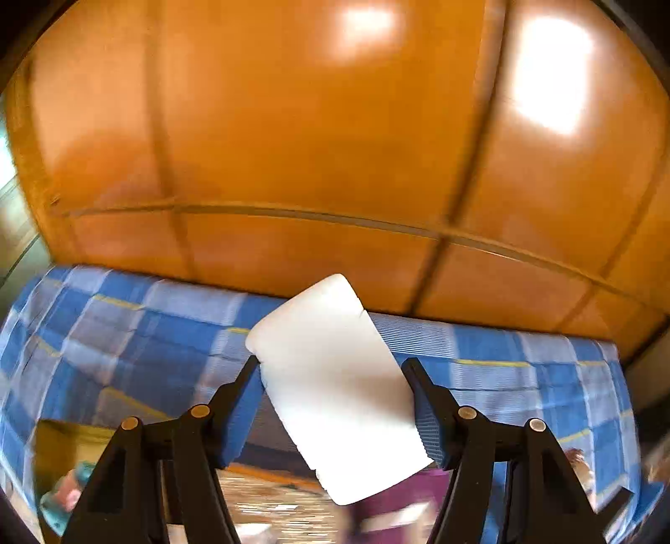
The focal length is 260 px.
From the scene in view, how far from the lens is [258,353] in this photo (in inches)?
4.48

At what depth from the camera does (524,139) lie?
0.649ft

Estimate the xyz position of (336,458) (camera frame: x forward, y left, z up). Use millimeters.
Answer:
(101, -2, -77)

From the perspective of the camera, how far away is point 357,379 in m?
0.105

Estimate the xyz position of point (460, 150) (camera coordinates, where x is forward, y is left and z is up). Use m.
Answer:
(0.231, -0.144, 0.159)

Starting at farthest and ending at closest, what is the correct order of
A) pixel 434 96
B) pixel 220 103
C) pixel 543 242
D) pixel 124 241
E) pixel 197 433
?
pixel 124 241
pixel 543 242
pixel 220 103
pixel 434 96
pixel 197 433

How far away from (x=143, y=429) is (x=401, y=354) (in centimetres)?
34.2

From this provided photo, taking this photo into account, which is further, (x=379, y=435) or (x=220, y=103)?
(x=220, y=103)

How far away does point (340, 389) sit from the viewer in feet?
0.343

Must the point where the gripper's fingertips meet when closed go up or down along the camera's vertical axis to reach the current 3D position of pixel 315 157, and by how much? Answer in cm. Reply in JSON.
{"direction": "up", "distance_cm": 18.7}

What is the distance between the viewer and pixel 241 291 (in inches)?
17.02

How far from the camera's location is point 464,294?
15.30 inches

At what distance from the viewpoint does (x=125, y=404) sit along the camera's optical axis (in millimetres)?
244

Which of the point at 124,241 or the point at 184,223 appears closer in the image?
the point at 184,223

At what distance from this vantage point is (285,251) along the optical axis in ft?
1.206

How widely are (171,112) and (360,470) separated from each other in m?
0.396

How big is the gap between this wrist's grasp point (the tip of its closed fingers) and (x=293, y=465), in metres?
0.196

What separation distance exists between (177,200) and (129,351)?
0.245 meters

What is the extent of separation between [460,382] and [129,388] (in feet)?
1.584

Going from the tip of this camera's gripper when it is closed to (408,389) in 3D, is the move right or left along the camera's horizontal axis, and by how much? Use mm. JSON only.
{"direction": "right", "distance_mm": 32}

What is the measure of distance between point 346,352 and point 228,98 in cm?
29.1

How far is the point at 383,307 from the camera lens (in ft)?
1.410

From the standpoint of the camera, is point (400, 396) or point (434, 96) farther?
point (434, 96)

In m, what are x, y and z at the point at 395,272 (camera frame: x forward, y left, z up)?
(0.373, -0.093, 0.029)

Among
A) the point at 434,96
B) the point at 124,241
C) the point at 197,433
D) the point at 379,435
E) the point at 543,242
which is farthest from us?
the point at 124,241

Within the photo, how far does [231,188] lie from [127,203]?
0.221m

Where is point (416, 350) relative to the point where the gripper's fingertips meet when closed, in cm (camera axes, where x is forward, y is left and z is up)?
(23.3, -12.5, -5.3)
